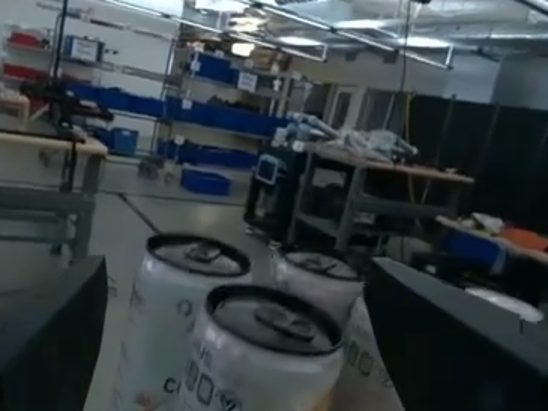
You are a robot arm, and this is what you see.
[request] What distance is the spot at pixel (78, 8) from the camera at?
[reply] about 4.58 m
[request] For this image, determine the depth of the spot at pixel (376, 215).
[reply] about 4.03 m
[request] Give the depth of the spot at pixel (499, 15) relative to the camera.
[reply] about 5.04 m
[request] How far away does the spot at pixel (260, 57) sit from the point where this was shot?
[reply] about 5.43 m
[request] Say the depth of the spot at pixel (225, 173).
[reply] about 5.54 m
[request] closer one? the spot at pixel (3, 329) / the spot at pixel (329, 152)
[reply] the spot at pixel (3, 329)
